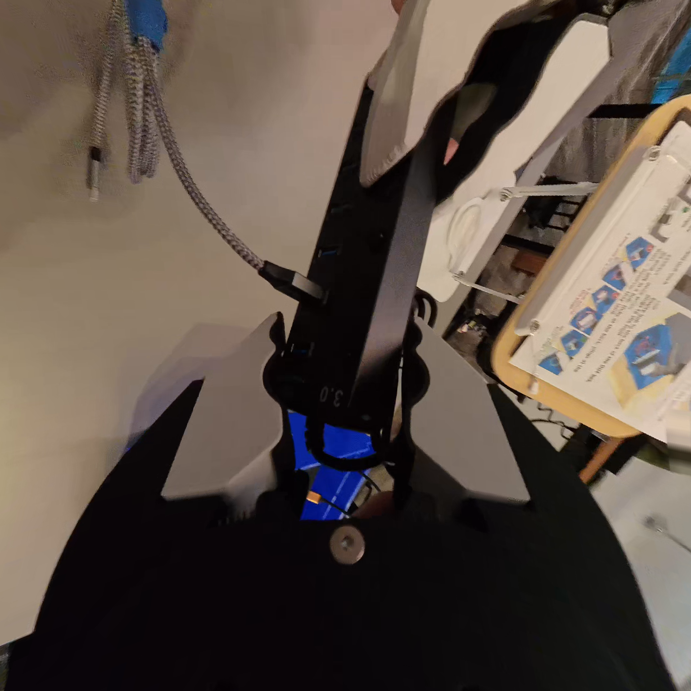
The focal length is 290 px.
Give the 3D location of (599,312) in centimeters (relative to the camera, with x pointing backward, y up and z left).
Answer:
(-33.4, 3.8, -29.2)

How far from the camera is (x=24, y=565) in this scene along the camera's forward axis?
0.281 m

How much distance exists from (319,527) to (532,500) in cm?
4.5

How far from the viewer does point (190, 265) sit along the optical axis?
0.793 ft

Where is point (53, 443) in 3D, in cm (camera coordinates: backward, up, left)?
(-24.4, -8.3, 24.6)

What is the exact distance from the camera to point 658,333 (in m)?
0.339

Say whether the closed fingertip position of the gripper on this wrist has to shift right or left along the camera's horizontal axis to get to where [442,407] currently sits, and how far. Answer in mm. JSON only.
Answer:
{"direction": "right", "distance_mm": 27}

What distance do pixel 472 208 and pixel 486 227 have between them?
7.9 centimetres

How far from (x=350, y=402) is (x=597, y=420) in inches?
17.25

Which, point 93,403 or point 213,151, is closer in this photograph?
point 213,151

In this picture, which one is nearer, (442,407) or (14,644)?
(442,407)

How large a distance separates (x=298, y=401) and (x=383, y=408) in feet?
0.101

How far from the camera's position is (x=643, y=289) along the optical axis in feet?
1.073

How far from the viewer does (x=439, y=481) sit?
0.216ft

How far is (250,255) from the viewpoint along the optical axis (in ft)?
0.352

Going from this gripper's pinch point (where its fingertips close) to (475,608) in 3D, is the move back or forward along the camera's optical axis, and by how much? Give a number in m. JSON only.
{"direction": "back", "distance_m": 0.110}

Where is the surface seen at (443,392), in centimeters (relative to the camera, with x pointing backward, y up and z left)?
(-8.7, -1.4, -3.0)

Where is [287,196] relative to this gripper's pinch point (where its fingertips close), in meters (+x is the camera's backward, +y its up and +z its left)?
(-0.111, 0.121, 0.053)

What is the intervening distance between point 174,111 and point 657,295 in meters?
0.495

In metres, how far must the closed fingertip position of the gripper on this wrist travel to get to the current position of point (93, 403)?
0.245

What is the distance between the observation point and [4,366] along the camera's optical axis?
200mm

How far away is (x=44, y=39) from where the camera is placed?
0.147m

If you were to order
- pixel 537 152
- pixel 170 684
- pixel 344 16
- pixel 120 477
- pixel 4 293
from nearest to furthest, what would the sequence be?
pixel 170 684 → pixel 120 477 → pixel 537 152 → pixel 4 293 → pixel 344 16

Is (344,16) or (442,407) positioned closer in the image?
(442,407)

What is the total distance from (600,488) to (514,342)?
14.392 feet

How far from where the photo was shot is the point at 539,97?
4.33 inches

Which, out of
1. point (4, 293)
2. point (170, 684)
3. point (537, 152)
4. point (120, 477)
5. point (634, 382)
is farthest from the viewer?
point (634, 382)
